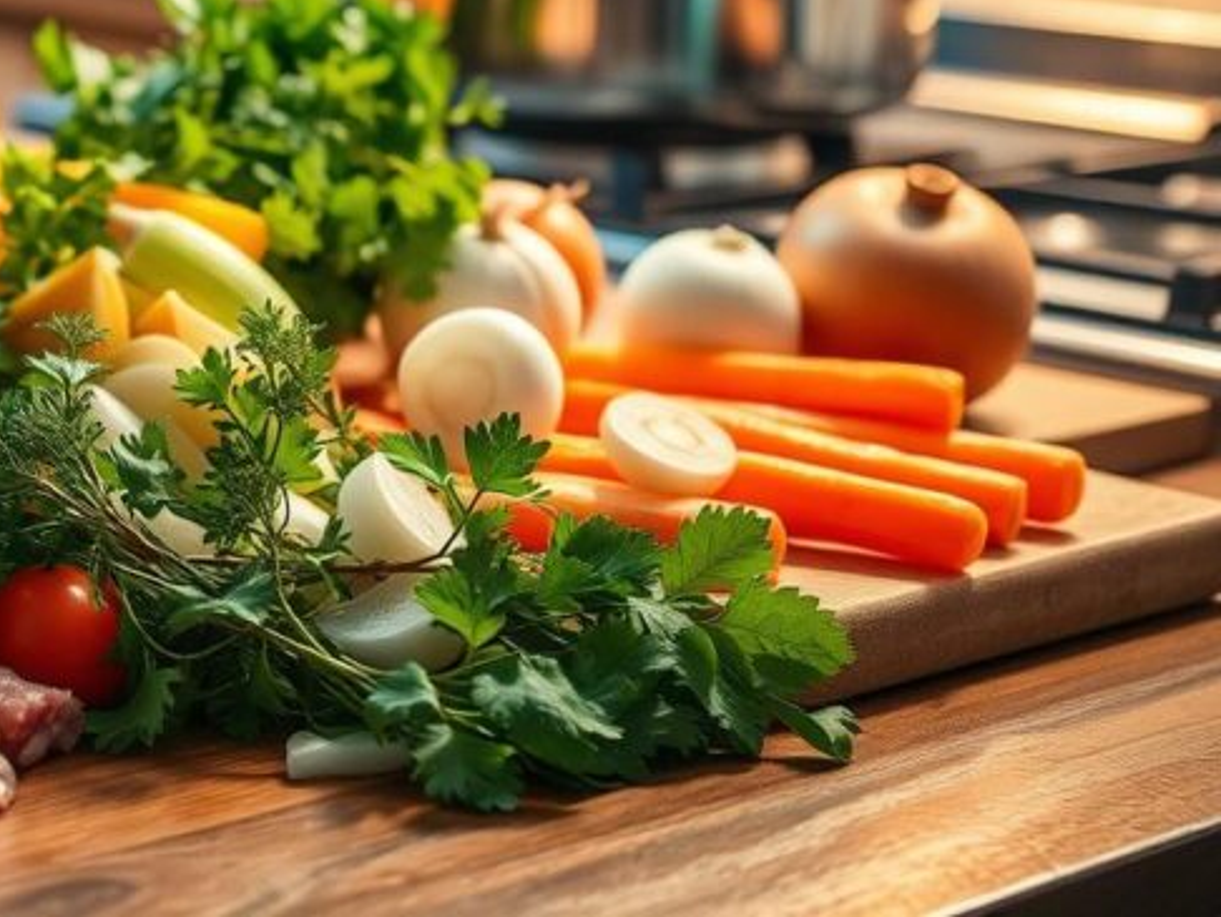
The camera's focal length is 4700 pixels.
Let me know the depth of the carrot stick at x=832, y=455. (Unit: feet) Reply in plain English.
4.1 feet from the camera.
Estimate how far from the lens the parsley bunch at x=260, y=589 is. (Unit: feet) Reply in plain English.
3.8 feet.
